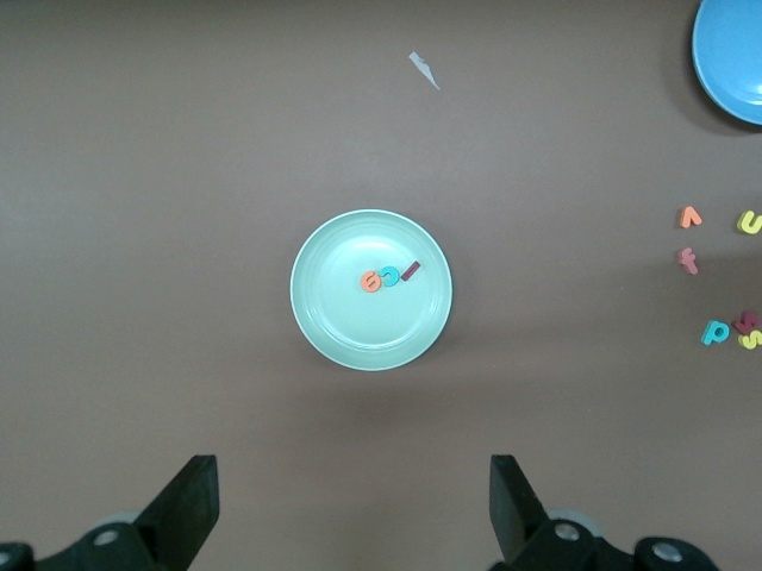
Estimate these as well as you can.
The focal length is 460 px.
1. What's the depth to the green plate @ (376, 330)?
That's 23.0 in.
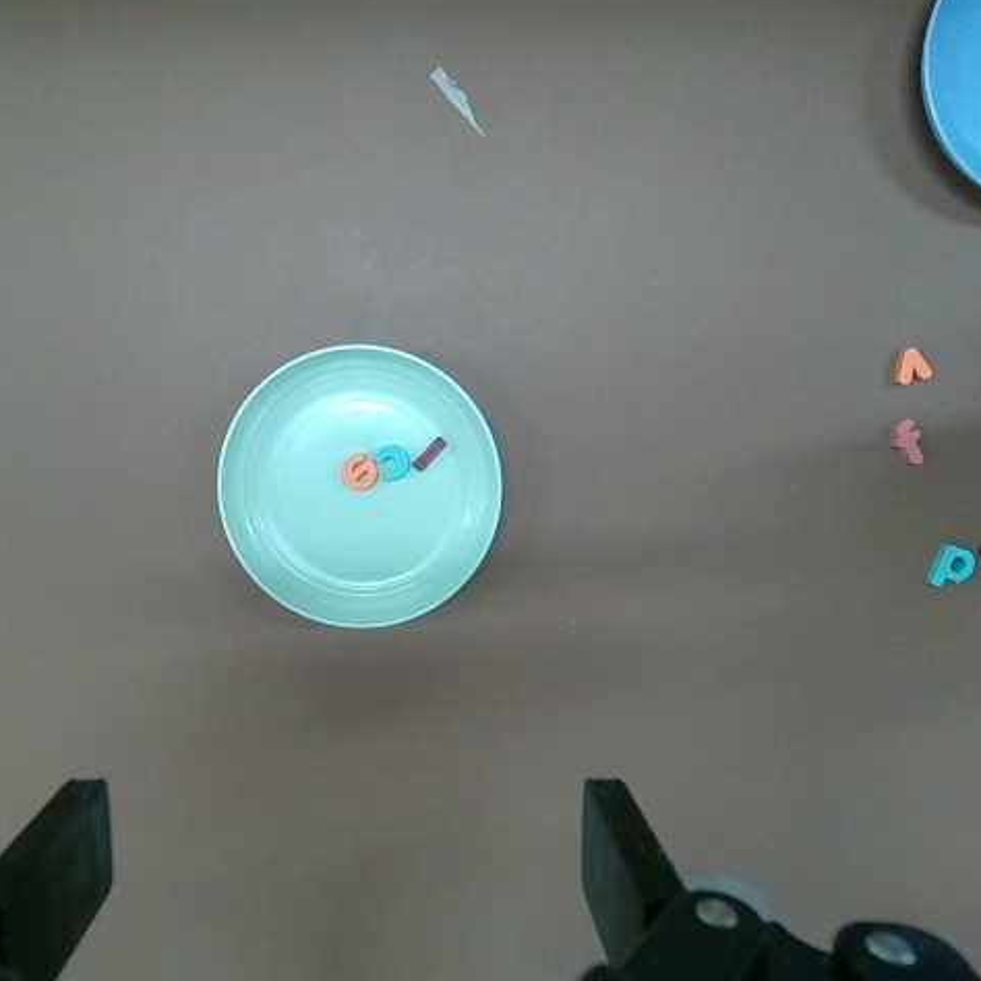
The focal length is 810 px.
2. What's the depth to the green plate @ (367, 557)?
That's 22.8 in.
